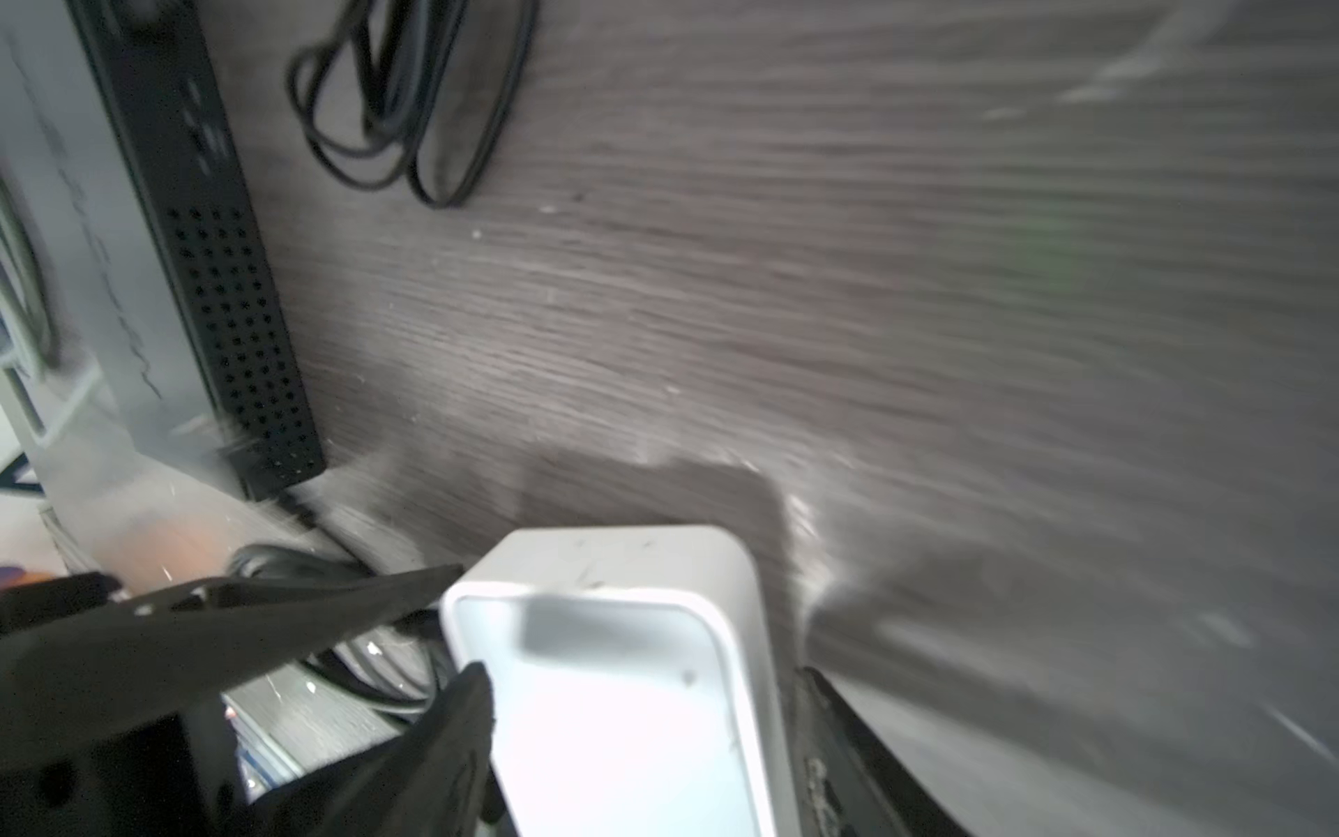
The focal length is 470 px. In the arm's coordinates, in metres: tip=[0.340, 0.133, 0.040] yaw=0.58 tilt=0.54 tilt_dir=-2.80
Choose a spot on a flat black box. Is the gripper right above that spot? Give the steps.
Flat black box: pixel (217, 304)
Going straight down, the gripper lands at: (635, 690)
Gap right in the image: about -0.149 m
Gap up in the image: about 0.063 m
Image right, in the arm's axes = (cos(yaw), sin(yaw)) = (cos(0.58), sin(0.58)) = (0.836, 0.548)
Image up, in the arm's axes = (-sin(yaw), cos(yaw)) = (-0.548, 0.836)
Move = gap right * image right + gap up * image up = -0.149 * (0.836, 0.548) + 0.063 * (-0.548, 0.836) = (-0.159, -0.029) m
New position = tip + move = (0.340, 0.133) + (-0.159, -0.029) = (0.181, 0.104) m
Distance to move = sqrt((-0.159)^2 + (-0.029)^2) = 0.162 m
Lined up (within 0.02 m)? 0.162 >= 0.02, so no
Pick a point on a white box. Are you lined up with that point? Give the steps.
White box: pixel (623, 696)
Going straight down, the gripper lands at: (635, 690)
Gap right in the image: about -0.003 m
Gap up in the image: about -0.003 m
Image right, in the arm's axes = (cos(yaw), sin(yaw)) = (cos(0.58), sin(0.58)) = (0.836, 0.548)
Image up, in the arm's axes = (-sin(yaw), cos(yaw)) = (-0.548, 0.836)
Move = gap right * image right + gap up * image up = -0.003 * (0.836, 0.548) + (-0.003) * (-0.548, 0.836) = (-0.001, -0.004) m
New position = tip + move = (0.340, 0.133) + (-0.001, -0.004) = (0.339, 0.129) m
Distance to move = sqrt((-0.001)^2 + (-0.004)^2) = 0.004 m
Lined up (within 0.02 m)? 0.004 < 0.02, so yes
